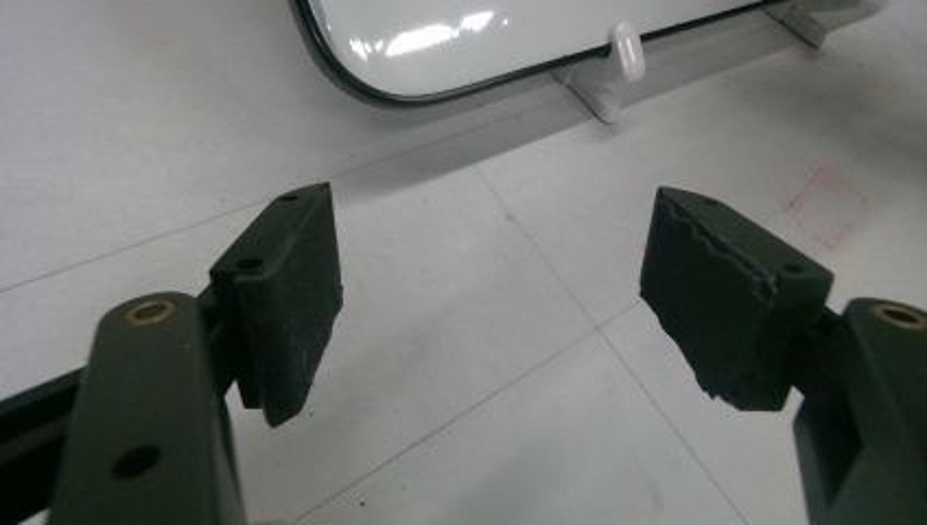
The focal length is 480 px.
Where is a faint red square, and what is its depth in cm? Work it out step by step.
Location: (829, 204)
Endpoints: (805, 191), (853, 225)
Size in pixels = sqrt((853 - 805)^2 + (225 - 191)^2) = 59 px
Actual size: about 2.4 cm
Depth = focal length * actual size / size in pixels = 480 * 2.4 / 59 = 19.5 cm
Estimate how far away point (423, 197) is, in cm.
17.1
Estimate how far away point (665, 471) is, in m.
0.137
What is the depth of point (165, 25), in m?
0.191
